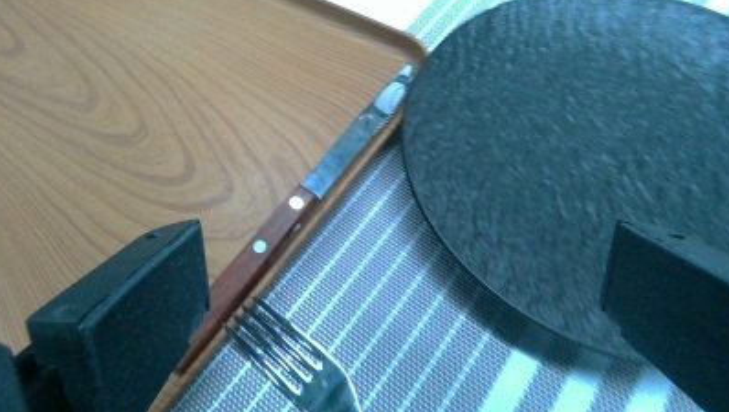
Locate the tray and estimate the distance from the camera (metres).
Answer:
[116,108], 0.246 metres

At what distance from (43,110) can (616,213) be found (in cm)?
33.2

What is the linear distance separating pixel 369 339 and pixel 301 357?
3.1 centimetres

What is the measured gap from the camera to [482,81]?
0.22 metres

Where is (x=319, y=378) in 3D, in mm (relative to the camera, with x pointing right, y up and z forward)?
(-19, -73, 169)

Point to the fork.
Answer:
(299, 368)

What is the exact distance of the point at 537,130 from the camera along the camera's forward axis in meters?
0.20

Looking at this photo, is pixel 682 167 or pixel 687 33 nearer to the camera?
pixel 682 167

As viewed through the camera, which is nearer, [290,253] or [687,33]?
[290,253]

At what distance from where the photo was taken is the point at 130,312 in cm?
6.3

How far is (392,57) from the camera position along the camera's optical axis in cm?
24.8

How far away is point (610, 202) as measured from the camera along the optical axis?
185 mm

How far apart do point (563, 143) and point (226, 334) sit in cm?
18.7

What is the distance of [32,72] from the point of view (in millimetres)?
267

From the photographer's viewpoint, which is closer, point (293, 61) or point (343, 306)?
point (343, 306)

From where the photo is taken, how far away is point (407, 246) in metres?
0.19

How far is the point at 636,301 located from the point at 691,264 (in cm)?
1.6

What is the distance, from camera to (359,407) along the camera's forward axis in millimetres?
162

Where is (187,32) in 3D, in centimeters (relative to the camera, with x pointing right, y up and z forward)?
(-12.2, 12.0, 27.5)
